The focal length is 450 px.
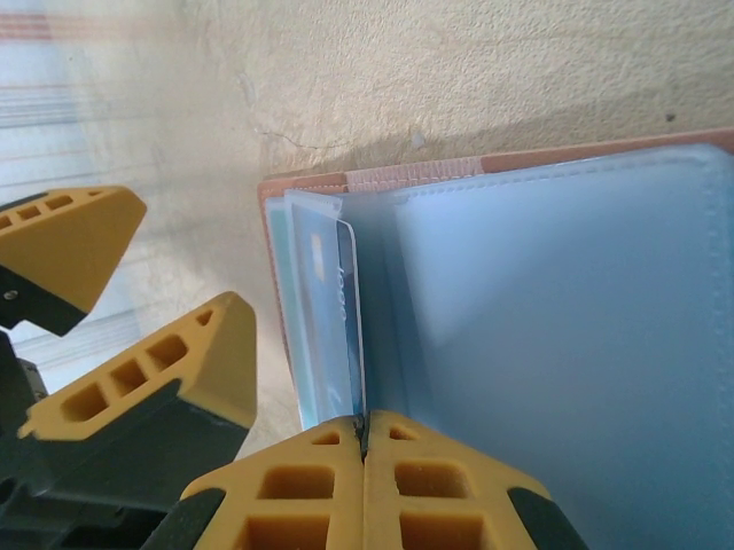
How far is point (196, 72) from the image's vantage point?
184 millimetres

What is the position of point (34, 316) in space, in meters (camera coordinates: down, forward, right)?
(0.020, 0.200, -0.147)

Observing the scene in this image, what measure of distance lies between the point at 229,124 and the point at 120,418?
0.111 m

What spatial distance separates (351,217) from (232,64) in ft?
0.291

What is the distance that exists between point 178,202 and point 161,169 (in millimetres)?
29

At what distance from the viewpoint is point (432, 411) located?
104 millimetres

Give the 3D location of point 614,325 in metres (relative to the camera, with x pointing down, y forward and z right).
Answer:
(0.008, 0.065, 0.036)

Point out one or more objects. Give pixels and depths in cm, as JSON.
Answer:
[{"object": "blue credit card", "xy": [332, 331], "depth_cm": 12.1}]

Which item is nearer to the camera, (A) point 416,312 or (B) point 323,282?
(A) point 416,312

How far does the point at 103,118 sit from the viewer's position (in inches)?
15.87

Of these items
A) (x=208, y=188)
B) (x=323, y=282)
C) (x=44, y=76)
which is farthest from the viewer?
(x=44, y=76)

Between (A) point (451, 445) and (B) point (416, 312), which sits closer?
(A) point (451, 445)

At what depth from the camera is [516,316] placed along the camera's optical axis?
7.9 centimetres

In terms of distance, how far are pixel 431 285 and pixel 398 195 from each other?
0.020 meters

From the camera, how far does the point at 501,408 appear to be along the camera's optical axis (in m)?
0.087

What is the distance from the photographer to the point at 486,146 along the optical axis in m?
0.079

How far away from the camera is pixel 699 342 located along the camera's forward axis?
57mm

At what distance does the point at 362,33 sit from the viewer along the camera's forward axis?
0.097 m
